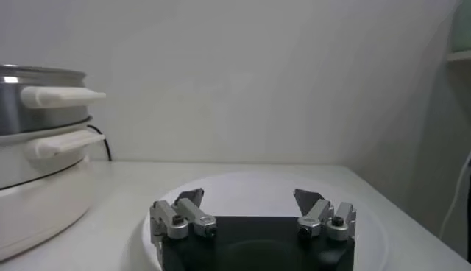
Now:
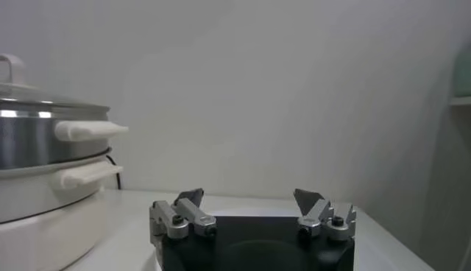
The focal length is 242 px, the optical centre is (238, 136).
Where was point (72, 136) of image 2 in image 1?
[41, 103]
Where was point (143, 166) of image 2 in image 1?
[132, 136]
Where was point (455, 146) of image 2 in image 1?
[448, 106]
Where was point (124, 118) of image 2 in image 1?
[107, 87]
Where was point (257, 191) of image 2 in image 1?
[249, 157]
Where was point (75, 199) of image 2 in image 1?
[56, 169]
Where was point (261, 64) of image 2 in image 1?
[249, 24]
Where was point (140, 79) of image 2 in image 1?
[121, 44]
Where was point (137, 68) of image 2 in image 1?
[117, 32]
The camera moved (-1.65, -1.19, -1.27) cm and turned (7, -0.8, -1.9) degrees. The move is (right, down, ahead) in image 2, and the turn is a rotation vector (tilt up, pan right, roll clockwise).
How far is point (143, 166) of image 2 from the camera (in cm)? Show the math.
Match in image 1: (132, 136)
Lens distortion: small
Without the rotation = (132, 136) rotated by (-7, 0.8, 1.9) degrees = (135, 162)
Disparity in x = 135 - 143 = -8 px, too small to triangulate
Estimated depth ≈ 65.3 cm
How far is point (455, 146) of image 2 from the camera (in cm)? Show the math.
Match in image 1: (448, 106)
Lens distortion: small
Without the rotation = (448, 106) rotated by (-7, 0.8, 1.9) degrees = (453, 143)
Disparity in y = 143 - 146 = -3 px, too small to triangulate
Estimated depth ≈ 60.4 cm
